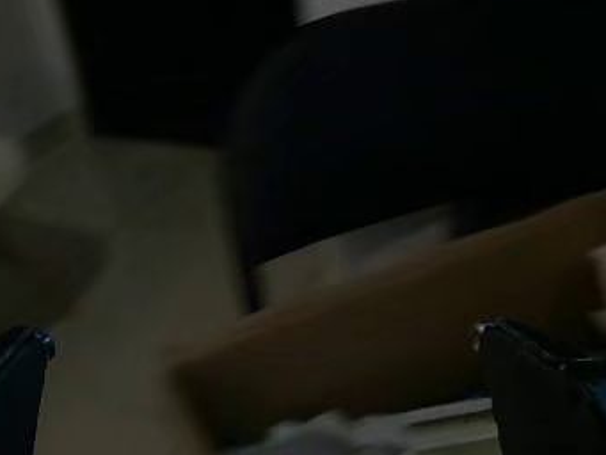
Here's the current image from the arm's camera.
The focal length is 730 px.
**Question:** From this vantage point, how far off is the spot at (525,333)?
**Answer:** The spot at (525,333) sits about 4 in away.

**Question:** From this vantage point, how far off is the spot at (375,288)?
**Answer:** The spot at (375,288) sits about 21 in away.

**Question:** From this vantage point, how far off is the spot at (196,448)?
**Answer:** The spot at (196,448) sits about 16 in away.

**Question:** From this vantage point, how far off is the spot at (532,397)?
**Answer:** The spot at (532,397) sits about 4 in away.

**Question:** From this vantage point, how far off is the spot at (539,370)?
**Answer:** The spot at (539,370) sits about 4 in away.

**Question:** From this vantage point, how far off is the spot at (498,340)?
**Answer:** The spot at (498,340) sits about 4 in away.

